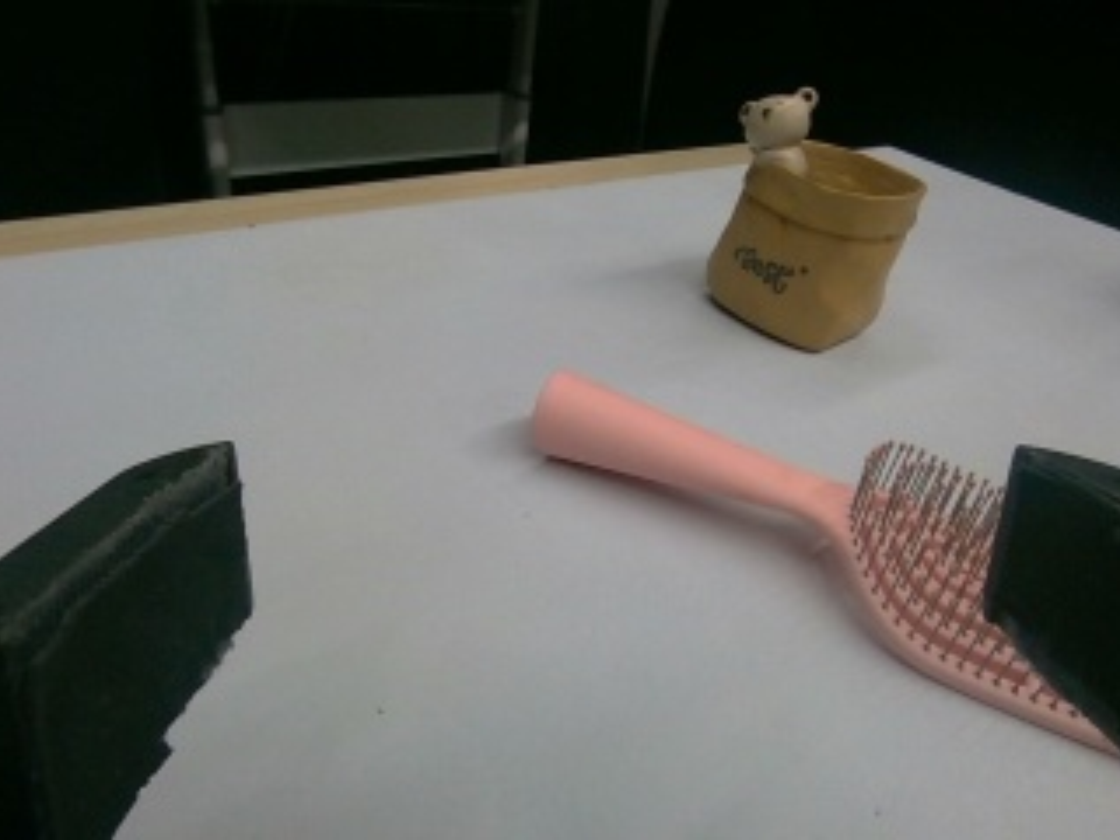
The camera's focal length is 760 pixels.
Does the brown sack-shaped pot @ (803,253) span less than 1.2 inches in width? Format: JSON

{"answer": false}

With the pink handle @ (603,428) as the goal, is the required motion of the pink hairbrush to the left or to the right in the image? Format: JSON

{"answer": "left"}

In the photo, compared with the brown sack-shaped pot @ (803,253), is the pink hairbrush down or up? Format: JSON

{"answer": "down"}

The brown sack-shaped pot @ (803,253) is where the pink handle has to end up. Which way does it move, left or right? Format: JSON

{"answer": "right"}

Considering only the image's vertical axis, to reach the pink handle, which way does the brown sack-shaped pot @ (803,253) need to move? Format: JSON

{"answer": "down"}

